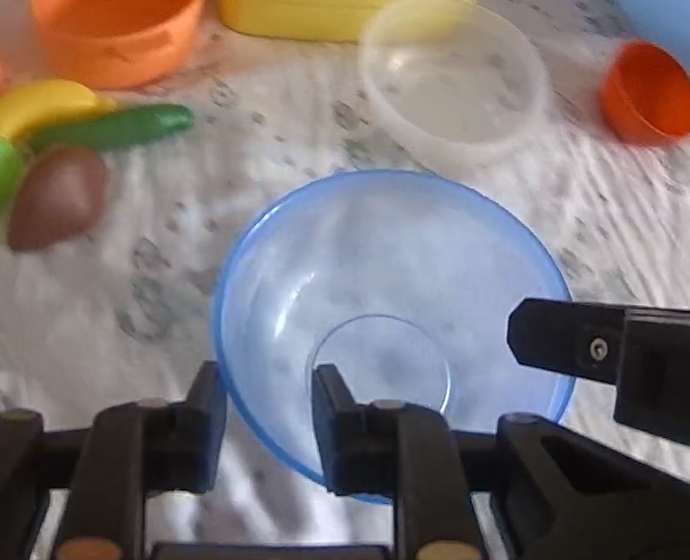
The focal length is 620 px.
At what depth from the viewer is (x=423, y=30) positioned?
312 millimetres

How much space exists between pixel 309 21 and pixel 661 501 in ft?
0.98

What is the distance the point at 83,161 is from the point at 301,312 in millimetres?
126

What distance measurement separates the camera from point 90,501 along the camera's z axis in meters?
0.07

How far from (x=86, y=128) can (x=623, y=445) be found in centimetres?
27.3

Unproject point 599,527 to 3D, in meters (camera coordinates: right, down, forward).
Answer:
(0.032, 0.031, 0.067)

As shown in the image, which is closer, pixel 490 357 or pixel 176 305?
pixel 490 357

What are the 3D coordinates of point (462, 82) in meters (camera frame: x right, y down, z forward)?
(0.066, -0.106, 0.319)

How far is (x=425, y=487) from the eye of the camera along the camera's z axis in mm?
80

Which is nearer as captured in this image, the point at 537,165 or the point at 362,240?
the point at 362,240

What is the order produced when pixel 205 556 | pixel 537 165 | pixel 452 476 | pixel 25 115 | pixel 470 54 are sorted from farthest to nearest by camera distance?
pixel 470 54, pixel 537 165, pixel 25 115, pixel 452 476, pixel 205 556

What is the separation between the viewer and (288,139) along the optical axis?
281 mm

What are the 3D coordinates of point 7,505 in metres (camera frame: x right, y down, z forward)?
(-0.044, 0.031, 0.069)

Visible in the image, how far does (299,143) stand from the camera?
0.925 feet

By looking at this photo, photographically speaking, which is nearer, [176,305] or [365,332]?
[365,332]

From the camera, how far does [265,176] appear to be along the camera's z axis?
0.27 metres

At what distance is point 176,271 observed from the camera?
0.24 meters

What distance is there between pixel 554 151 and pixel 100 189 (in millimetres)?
225

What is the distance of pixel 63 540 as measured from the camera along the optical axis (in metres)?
0.06

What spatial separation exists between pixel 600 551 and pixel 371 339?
0.441ft

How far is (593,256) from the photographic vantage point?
278 mm

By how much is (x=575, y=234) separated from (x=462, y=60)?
122mm

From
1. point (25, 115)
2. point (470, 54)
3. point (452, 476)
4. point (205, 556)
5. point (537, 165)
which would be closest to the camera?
point (205, 556)
